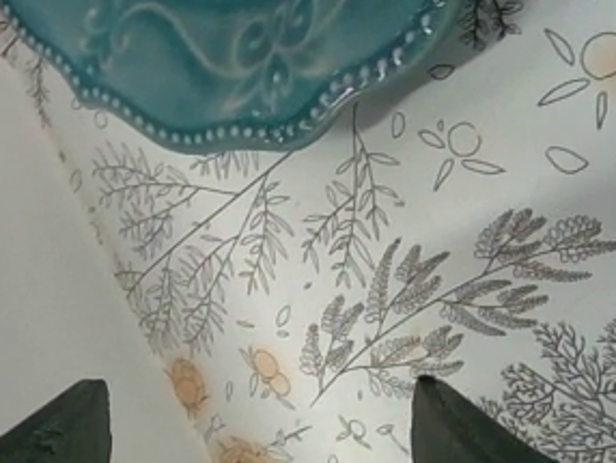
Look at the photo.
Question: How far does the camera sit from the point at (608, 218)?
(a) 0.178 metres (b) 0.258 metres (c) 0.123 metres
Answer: (a)

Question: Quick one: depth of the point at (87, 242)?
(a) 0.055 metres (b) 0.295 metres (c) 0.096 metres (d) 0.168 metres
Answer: (b)

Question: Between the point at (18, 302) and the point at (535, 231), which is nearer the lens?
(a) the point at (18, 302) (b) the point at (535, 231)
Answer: (b)

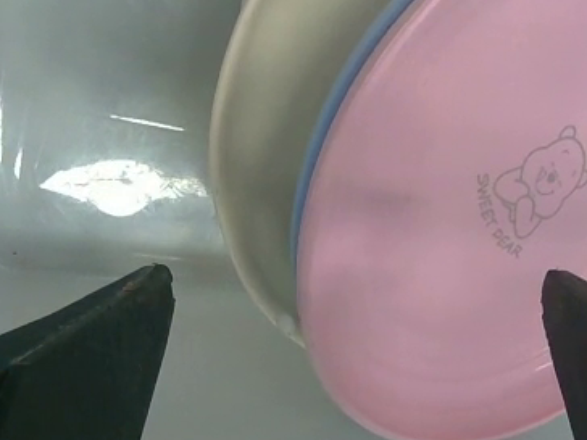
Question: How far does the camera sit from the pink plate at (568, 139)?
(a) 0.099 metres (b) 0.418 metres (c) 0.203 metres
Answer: (c)

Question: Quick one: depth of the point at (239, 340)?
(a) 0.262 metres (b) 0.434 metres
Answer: (a)

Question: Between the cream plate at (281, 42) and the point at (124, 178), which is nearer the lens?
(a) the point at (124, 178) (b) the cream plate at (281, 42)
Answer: (b)

